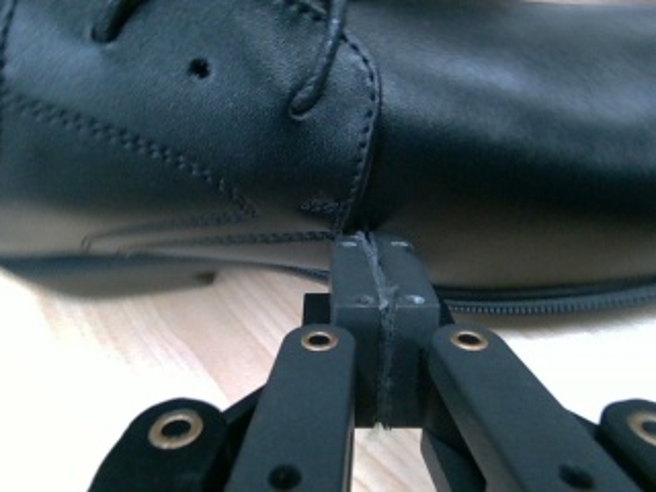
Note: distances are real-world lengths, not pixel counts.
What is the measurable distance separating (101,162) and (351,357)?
0.067m

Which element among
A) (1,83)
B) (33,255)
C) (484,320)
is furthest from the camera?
(33,255)

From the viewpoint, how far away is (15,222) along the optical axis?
116 mm

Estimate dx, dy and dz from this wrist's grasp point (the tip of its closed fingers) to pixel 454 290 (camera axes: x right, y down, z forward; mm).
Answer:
(27, 6, 17)

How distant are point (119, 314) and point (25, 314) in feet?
0.163

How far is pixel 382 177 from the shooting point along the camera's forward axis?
3.75 inches

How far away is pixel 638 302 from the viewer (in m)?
0.107

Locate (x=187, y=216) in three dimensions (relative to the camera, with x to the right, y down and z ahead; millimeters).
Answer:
(-33, -7, 104)

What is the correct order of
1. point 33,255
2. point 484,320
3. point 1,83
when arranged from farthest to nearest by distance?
1. point 33,255
2. point 484,320
3. point 1,83

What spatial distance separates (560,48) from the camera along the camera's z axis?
0.102 m

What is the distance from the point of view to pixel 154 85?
0.090 meters

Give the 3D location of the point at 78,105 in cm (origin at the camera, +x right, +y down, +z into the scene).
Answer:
(-5.0, -2.8, 9.0)

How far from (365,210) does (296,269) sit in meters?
0.048

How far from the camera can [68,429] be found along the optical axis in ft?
0.532

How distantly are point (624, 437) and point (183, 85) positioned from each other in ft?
0.307

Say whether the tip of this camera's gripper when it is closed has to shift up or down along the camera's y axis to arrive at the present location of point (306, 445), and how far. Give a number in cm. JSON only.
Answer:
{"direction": "down", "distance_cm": 1.7}

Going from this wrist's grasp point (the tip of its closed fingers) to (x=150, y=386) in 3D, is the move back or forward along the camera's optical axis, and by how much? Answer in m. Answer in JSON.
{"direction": "forward", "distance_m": 0.047}

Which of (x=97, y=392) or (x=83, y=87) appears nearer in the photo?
(x=83, y=87)

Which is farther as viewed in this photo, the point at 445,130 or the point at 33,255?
the point at 33,255

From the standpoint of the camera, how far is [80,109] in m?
0.090

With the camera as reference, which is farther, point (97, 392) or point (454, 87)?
point (97, 392)

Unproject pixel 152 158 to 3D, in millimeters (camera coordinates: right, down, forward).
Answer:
(-37, -18, 94)

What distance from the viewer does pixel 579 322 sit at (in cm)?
11.3

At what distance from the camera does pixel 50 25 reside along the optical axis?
0.087m

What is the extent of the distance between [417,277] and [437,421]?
0.026 metres

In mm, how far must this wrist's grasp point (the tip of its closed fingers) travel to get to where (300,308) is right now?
49

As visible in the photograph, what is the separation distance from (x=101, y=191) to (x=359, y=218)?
5.8 cm
